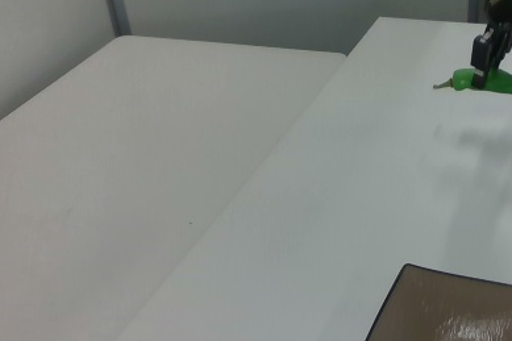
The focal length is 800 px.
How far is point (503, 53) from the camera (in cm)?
136.6
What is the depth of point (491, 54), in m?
1.33
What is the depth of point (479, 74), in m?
1.35
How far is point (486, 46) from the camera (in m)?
1.28
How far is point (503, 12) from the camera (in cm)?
127.1
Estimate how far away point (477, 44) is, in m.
1.29
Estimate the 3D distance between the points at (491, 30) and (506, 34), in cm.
2.8
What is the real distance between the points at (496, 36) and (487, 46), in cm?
3.0
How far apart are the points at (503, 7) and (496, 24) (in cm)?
3.0
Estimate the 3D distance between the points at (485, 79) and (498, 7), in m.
0.13
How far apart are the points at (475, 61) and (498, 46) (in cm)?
4.2
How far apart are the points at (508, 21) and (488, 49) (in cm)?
5.2
